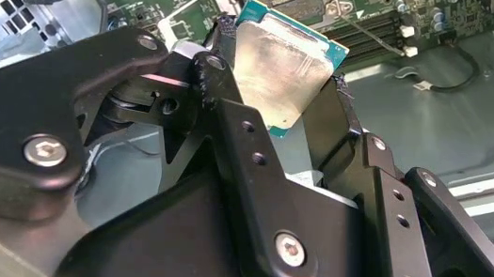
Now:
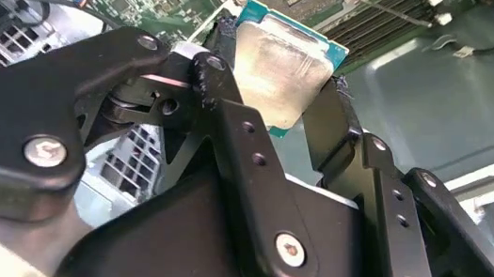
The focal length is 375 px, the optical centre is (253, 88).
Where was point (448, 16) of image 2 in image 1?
[414, 50]
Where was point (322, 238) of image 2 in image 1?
on the gripper
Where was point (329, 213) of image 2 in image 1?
on the gripper
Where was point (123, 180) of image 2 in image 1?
hidden
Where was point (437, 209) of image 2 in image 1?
on the gripper
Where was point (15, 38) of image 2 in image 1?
out of view
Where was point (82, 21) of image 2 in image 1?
out of view
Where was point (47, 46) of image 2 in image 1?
out of view
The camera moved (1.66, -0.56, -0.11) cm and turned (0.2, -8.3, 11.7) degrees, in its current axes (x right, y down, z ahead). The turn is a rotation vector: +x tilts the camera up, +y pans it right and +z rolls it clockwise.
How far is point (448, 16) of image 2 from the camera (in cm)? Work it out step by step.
Match in image 1: (414, 50)
Lens distortion: small
Corrected for the turn = (414, 50) rotated by (-0.2, 8.3, -11.7) degrees = (470, 8)
Disparity in x = 470 - 448 = 22 px
Pixels from centre = 470 - 253 = 217 px
Depth = (focal length * move right - pixels from centre * move ahead) / disparity = (375 * 1.66 - 217 * (-0.11)) / 22 = (622.5 - (-23.87)) / 22 = 646.37 / 22 = 29.4 cm
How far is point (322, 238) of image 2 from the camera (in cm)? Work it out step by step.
Match in image 1: it moves with the camera, so can't triangulate
Depth by eye ~ 7.6 cm
